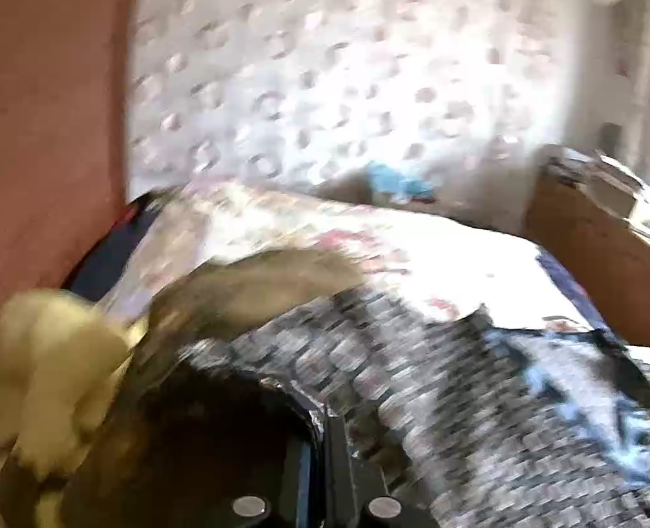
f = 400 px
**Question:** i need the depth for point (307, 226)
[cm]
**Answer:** Somewhere near 113.1 centimetres.

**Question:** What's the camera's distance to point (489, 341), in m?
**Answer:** Close to 0.352 metres.

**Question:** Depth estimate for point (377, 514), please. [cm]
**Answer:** About 6.4 centimetres from the camera.

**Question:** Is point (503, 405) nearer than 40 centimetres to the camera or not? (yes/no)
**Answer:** yes

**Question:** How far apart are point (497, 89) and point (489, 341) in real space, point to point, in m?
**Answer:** My estimate is 1.884 metres.

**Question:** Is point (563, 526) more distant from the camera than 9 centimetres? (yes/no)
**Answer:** yes

